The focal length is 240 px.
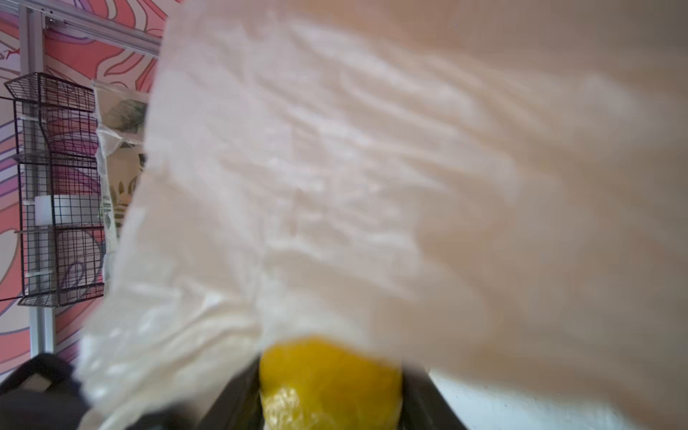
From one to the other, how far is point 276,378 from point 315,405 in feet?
0.04

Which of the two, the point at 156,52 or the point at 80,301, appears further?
the point at 156,52

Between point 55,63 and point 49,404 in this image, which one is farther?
point 55,63

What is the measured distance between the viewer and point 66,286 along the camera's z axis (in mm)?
497

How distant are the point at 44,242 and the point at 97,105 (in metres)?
0.40

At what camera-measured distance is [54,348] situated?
480mm

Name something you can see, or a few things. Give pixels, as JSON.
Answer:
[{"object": "lemon", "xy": [327, 383]}]

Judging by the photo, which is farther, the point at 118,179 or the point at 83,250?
the point at 83,250

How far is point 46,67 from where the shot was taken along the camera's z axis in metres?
0.51

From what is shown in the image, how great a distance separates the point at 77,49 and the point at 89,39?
0.115 feet

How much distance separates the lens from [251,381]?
0.08 m

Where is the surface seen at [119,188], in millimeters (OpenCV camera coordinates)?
(-238, -27, 271)

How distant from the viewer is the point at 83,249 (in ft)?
1.70

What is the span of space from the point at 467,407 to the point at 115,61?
2.934 feet

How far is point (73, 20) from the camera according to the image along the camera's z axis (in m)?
0.53

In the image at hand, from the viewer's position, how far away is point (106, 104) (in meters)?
0.28

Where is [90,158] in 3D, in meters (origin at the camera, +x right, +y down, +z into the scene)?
(-0.532, -0.117, 0.534)

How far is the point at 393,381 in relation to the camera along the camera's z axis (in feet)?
0.24
